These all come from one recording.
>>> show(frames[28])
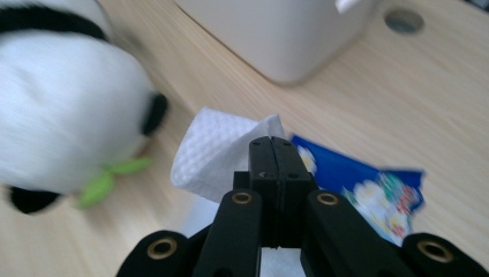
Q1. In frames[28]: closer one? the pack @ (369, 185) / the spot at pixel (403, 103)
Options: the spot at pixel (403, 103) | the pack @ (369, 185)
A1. the pack @ (369, 185)

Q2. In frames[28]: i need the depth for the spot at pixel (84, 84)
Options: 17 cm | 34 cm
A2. 17 cm

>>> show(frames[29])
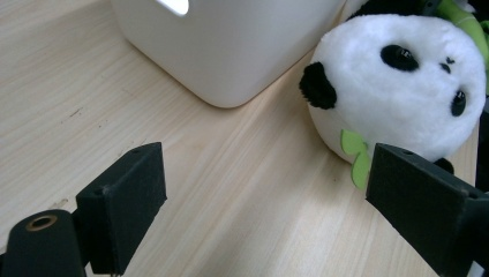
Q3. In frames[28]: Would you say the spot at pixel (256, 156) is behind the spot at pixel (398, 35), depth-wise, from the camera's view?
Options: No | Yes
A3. No

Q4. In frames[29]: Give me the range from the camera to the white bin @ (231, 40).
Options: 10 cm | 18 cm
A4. 18 cm

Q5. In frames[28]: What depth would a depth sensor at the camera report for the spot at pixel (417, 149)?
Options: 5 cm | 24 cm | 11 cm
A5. 24 cm

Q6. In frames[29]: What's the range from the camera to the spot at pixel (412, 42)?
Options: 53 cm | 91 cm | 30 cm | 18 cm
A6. 18 cm

